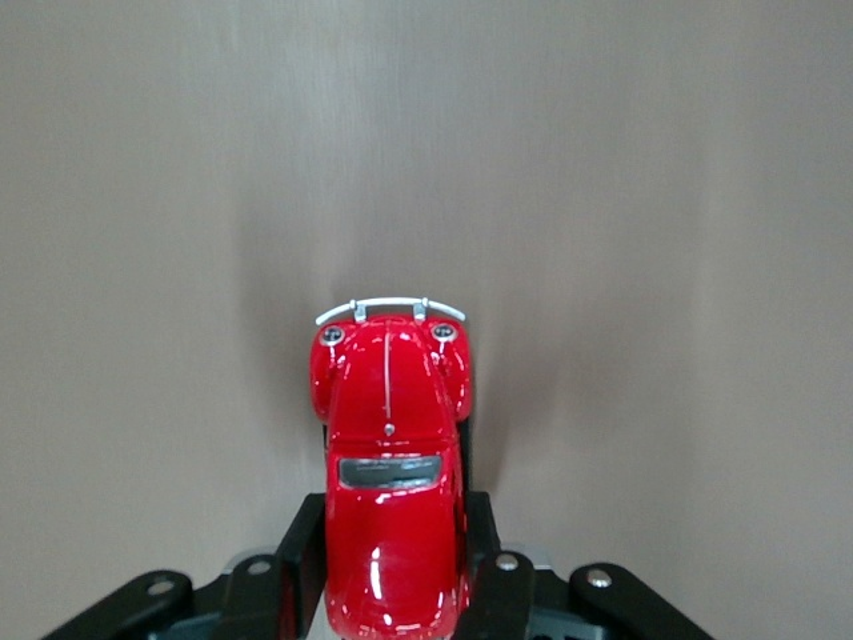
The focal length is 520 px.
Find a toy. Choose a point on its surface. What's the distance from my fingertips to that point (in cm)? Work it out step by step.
Where the fingertips would meet: at (398, 521), depth ≈ 16.4 cm
Toy: at (389, 370), depth ≈ 13.1 cm
Ahead = object depth - fingertip depth = 13.1 - 16.4 = -3.3 cm
Right of the fingertips ≈ 0.0 cm
Down from the fingertips ≈ -5.1 cm
Distance = √(ahead² + right² + down²) = √((-3.3)² + 0.0² + (-5.1)²) = 6.1 cm
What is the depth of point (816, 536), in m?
0.17
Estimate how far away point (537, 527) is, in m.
0.17
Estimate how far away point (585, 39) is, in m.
0.15
